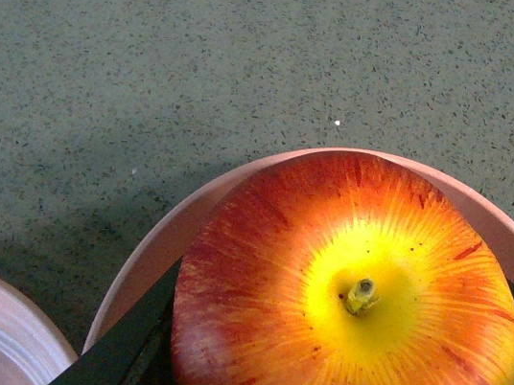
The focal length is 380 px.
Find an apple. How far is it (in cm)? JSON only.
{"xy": [336, 281], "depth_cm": 6.9}
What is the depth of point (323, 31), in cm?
23.4
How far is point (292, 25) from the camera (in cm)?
23.5
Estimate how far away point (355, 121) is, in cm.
20.3
